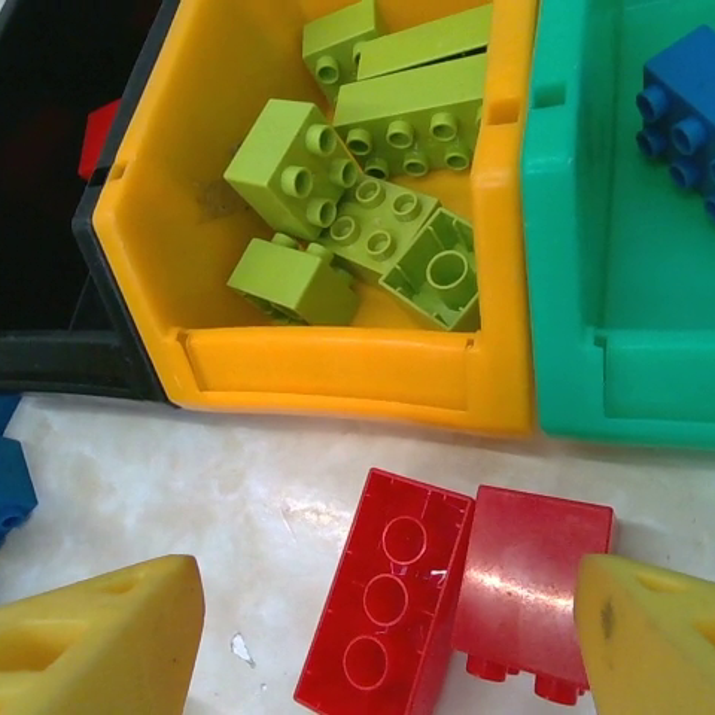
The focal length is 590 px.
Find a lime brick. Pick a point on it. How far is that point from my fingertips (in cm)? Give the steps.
Where the fingertips would meet: at (390, 585), depth ≈ 9.3 cm
Lime brick: at (291, 170), depth ≈ 17.7 cm
Forward = object depth − fingertip depth = 17.7 − 9.3 = 8.4 cm
Right of the fingertips ≈ -2.9 cm
Down from the fingertips ≈ -9.4 cm
Straight-line distance = √(forward² + right² + down²) = √(8.4² + (-2.9)² + (-9.4)²) = 12.9 cm
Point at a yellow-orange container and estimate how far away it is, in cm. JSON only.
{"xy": [175, 230], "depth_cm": 18.2}
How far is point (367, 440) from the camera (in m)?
0.198
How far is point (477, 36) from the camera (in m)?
0.196
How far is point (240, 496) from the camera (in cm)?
21.0
